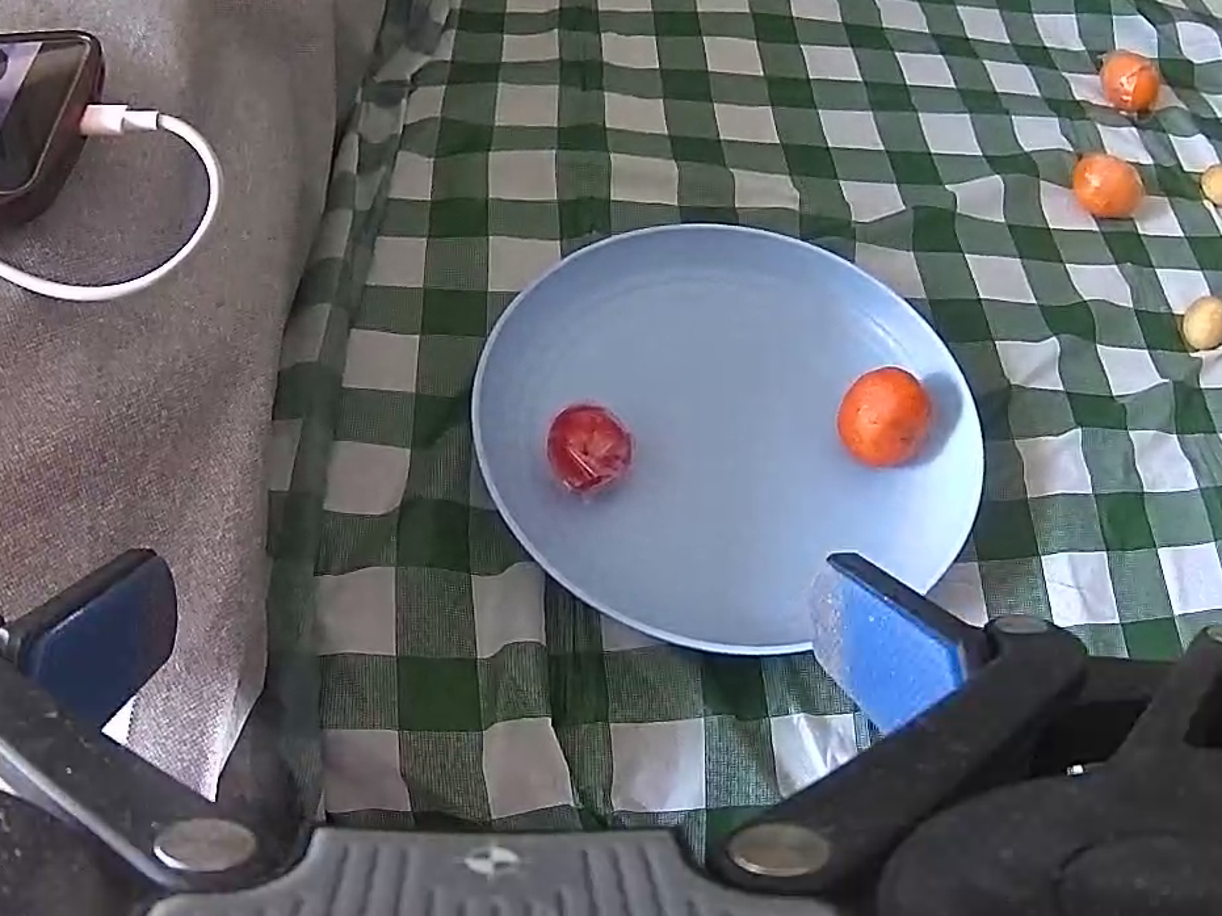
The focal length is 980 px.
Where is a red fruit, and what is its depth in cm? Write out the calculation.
Location: (589, 446)
Endpoints: (563, 411), (610, 482)
Size in the image = sqrt((610 - 563)^2 + (482 - 411)^2) = 85 px
Physical size: about 3.1 cm
Depth = focal length * physical size / size in the image = 980 * 3.1 / 85 = 35.7 cm
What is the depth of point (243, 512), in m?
0.266
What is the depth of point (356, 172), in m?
0.463
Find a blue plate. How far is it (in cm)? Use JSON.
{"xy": [721, 340], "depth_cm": 40.2}
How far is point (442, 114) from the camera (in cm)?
50.8
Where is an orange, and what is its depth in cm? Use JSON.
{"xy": [881, 423], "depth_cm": 34.7}
